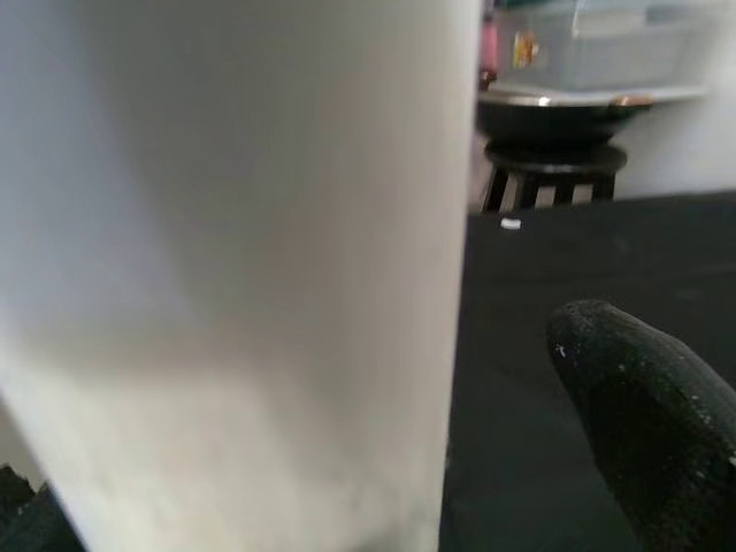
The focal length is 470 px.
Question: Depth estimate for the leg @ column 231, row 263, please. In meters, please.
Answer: About 0.044m.

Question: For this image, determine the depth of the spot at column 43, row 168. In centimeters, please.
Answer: About 3.6cm.

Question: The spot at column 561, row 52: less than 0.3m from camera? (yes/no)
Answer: No.

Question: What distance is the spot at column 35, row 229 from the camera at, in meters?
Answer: About 0.038m.

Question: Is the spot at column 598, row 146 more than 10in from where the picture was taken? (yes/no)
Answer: Yes.

